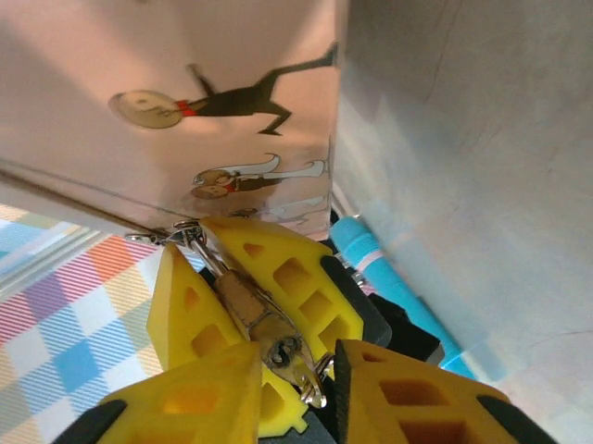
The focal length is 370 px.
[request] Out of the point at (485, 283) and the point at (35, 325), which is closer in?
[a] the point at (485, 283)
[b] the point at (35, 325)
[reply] [a]
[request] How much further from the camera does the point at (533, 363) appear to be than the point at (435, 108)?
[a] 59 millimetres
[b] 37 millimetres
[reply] [a]
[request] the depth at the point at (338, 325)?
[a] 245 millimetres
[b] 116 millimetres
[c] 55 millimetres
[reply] [b]
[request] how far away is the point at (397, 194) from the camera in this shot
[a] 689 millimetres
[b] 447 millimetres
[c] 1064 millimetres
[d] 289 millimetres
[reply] [d]
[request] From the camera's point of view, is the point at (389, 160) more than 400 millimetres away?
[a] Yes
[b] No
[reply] [b]
